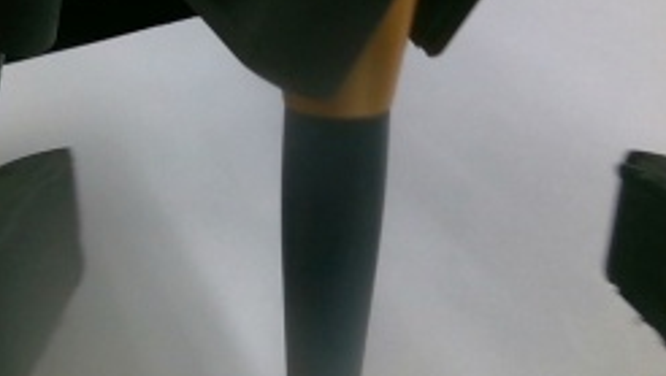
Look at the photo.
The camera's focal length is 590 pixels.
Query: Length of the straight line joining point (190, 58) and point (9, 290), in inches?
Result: 13.7 in.
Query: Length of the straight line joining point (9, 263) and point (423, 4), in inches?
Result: 2.8 in.
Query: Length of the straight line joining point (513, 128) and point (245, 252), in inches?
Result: 6.0 in.
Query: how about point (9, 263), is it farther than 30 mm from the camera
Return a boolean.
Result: True
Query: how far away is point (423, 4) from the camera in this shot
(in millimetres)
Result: 94 mm.
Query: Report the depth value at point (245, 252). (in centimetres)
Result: 25.5 cm.
